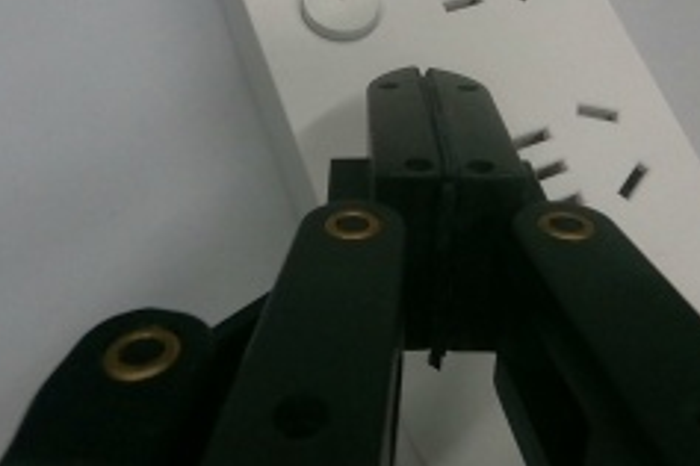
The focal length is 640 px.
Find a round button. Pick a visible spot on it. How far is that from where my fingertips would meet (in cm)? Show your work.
Where the fingertips would meet: at (436, 196), depth ~ 11.2 cm
Round button: at (341, 1), depth ~ 11.6 cm
Forward = object depth - fingertip depth = 11.6 - 11.2 = 0.4 cm
Right of the fingertips ~ -1.7 cm
Down from the fingertips ~ -3.5 cm
Distance = sqrt(forward**2 + right**2 + down**2) = sqrt(0.4**2 + (-1.7)**2 + (-3.5)**2) = 3.9 cm
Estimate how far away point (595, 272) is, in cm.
6.7
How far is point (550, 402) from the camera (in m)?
0.068
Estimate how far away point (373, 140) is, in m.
0.086
